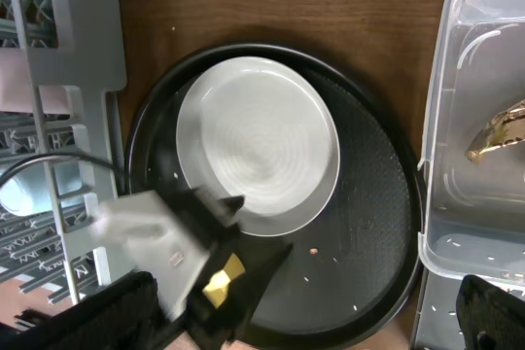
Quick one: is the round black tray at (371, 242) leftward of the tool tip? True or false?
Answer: False
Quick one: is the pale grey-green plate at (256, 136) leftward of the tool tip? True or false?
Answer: True
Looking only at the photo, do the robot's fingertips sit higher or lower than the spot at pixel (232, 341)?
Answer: Higher
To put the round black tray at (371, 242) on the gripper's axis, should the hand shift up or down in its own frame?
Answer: Down
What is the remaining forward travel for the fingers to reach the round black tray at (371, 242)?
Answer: 7.9 in
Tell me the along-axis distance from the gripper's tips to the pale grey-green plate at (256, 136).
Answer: 10.1 in
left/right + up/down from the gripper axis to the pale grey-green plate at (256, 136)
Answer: 2.2 in left and 1.4 in down
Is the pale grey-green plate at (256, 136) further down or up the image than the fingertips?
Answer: Up
